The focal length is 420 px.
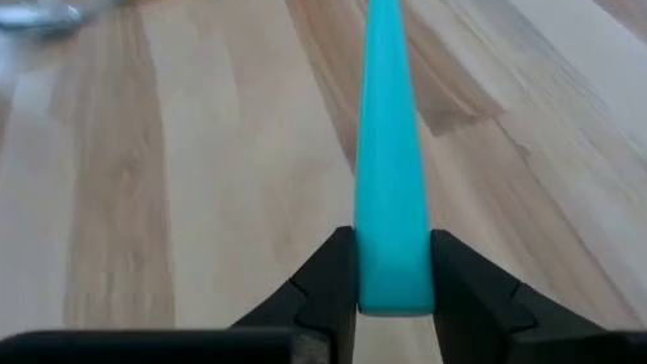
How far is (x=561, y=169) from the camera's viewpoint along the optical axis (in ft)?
0.585

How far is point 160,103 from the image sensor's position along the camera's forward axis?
245 mm

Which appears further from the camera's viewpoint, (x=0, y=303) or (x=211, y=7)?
(x=211, y=7)

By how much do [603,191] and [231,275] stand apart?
0.161 m

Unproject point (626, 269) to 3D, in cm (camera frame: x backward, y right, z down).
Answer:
(-15.0, 11.6, 3.3)

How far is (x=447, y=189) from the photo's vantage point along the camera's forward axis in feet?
0.600

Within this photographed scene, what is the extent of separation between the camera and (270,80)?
0.241 metres

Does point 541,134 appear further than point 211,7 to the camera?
No

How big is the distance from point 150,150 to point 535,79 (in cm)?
20.5

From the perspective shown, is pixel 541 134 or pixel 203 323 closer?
pixel 203 323

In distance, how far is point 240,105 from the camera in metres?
0.234

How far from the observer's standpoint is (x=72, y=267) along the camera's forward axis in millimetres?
192

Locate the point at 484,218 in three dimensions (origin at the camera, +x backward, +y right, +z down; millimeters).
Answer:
(-172, 68, 16)

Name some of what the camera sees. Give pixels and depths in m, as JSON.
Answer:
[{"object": "teal handle", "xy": [393, 283], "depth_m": 0.091}]

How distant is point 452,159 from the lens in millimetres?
191

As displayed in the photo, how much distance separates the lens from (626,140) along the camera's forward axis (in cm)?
18.1

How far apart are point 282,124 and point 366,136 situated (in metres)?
0.112

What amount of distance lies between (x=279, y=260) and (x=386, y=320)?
5.1cm
